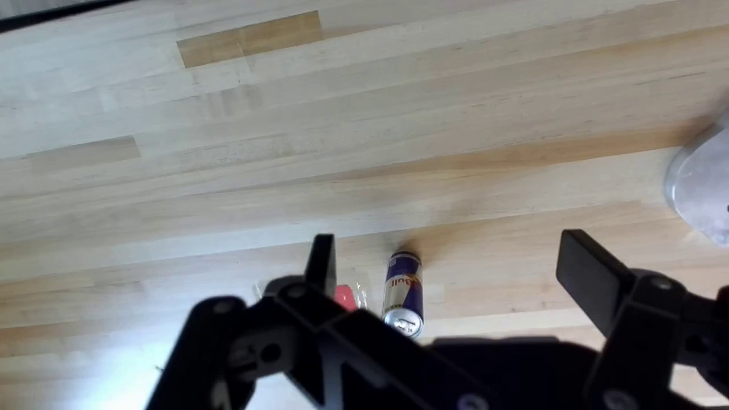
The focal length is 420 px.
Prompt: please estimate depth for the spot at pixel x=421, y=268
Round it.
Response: 0.61 meters

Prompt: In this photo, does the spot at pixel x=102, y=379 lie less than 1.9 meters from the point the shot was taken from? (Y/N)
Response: Y

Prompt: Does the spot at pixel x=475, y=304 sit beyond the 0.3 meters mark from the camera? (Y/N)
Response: Y

